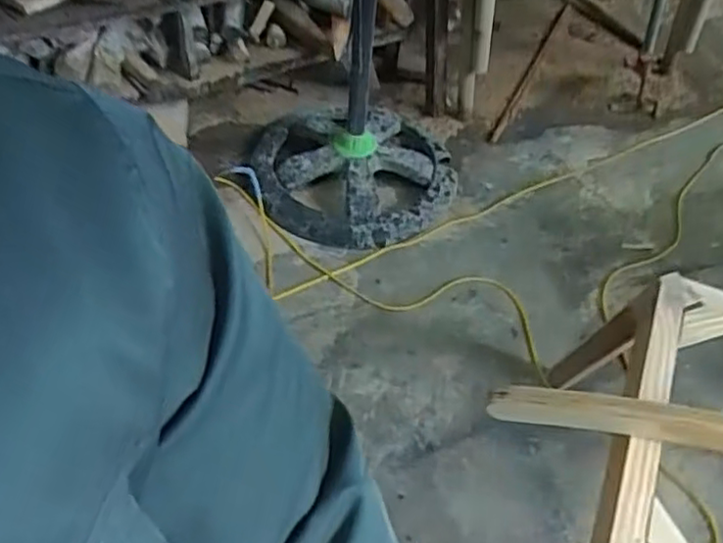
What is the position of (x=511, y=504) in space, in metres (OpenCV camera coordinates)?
(0.247, 0.382, 1.109)

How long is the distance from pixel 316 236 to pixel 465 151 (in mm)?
481

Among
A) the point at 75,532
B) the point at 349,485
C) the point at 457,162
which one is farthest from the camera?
the point at 457,162

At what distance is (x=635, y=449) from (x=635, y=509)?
0.224 feet

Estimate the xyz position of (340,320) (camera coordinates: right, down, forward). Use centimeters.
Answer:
(-4.1, 9.4, 131.1)

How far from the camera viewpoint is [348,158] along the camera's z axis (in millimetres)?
1425

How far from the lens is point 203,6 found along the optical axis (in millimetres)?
1325

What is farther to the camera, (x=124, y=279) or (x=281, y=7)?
(x=281, y=7)

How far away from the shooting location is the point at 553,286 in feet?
4.393

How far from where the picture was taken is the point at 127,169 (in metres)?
0.198

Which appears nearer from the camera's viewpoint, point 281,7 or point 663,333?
point 663,333

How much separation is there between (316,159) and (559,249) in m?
0.576

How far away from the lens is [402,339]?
1276 millimetres

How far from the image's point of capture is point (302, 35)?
142.4 cm

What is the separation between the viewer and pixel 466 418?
119.0 cm

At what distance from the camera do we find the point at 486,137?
1.659m

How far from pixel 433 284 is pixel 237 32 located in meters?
0.673

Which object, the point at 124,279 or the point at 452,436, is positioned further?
the point at 452,436

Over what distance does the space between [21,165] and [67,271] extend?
0.032m

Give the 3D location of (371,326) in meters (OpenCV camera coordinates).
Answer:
(0.020, 0.107, 1.306)

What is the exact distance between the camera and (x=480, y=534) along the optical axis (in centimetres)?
110.1

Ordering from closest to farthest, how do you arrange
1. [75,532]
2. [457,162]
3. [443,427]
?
[75,532]
[443,427]
[457,162]

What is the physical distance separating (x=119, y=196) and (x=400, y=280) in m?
1.242
